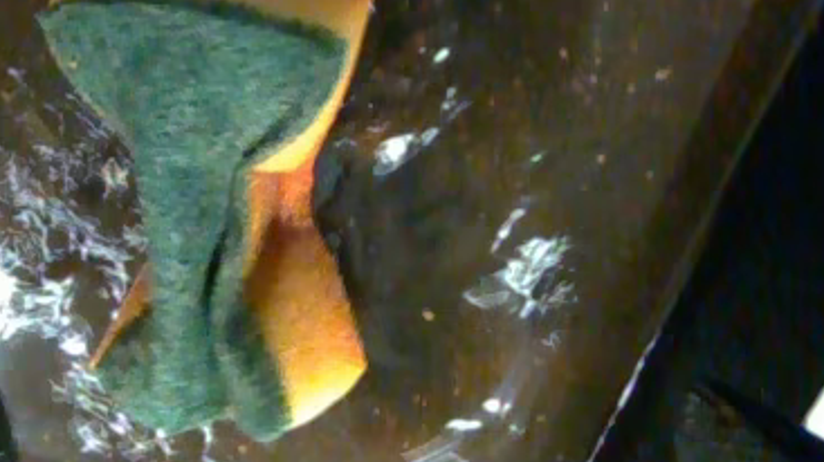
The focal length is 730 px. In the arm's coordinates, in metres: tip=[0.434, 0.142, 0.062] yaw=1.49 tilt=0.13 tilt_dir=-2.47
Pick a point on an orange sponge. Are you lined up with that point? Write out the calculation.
Orange sponge: at (230, 187)
Going straight down, the gripper lands at: (374, 215)
Error right in the picture ≈ -0.023 m
Error up in the picture ≈ 0.017 m
Picture right, in the arm's axes = (cos(yaw), sin(yaw)) = (cos(1.49), sin(1.49)) = (0.081, 0.997)
Picture up, in the arm's axes = (-sin(yaw), cos(yaw)) = (-0.997, 0.081)
Move = error right × picture right + error up × picture up = -0.023 × (0.081, 0.997) + 0.017 × (-0.997, 0.081) = (-0.019, -0.022) m
Target = tip + move = (0.434, 0.142) + (-0.019, -0.022) = (0.415, 0.120) m
Length of the move = √((-0.019)² + (-0.022)²) = 0.029 m
Lined up (within 0.02 m)? 0.029 ≥ 0.02, so no
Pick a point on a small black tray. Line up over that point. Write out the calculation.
Small black tray: at (618, 28)
Going straight down, the gripper lands at: (374, 215)
Error right in the picture ≈ 0.045 m
Error up in the picture ≈ 0.041 m
Picture right, in the arm's axes = (cos(yaw), sin(yaw)) = (cos(1.49), sin(1.49)) = (0.081, 0.997)
Picture up, in the arm's axes = (-sin(yaw), cos(yaw)) = (-0.997, 0.081)
Move = error right × picture right + error up × picture up = 0.045 × (0.081, 0.997) + 0.041 × (-0.997, 0.081) = (-0.037, 0.048) m
Target = tip + move = (0.434, 0.142) + (-0.037, 0.048) = (0.397, 0.190) m
Length of the move = √((-0.037)² + 0.048²) = 0.061 m
Lined up to begin with (within 0.02 m)? 0.061 ≥ 0.02, so no
